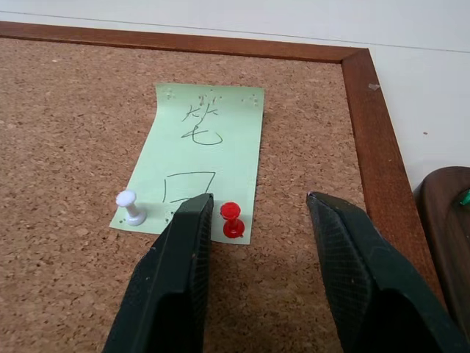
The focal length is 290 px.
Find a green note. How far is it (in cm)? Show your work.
Position in the image: (201, 148)
Endpoints: (141, 153), (257, 166)
Apparent size = sqrt((257 - 141)^2 + (166 - 153)^2) = 117 px
Real size: about 5.0 cm
Distance = focal length * real size / apparent size = 290 * 5.0 / 117 = 12.4 cm
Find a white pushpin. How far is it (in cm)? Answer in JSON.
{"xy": [126, 198], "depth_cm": 9.5}
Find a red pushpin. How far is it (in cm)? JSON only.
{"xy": [233, 227], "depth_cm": 10.1}
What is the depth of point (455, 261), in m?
0.096
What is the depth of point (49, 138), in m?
0.130
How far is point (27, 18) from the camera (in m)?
0.236
